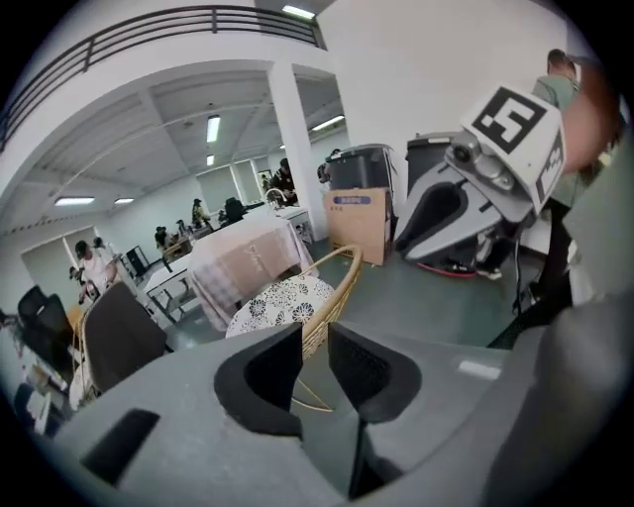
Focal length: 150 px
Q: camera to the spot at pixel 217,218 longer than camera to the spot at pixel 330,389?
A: yes
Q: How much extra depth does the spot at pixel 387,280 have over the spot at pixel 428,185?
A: 38.5 inches
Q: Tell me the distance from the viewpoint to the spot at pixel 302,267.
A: 38.8 inches
